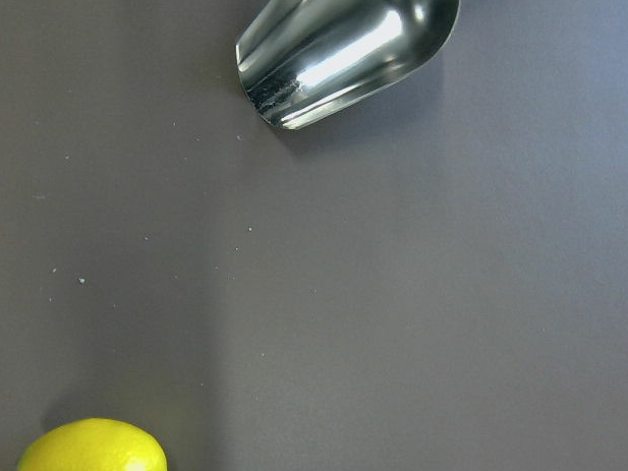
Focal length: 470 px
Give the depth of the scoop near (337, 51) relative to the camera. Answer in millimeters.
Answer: 295 mm
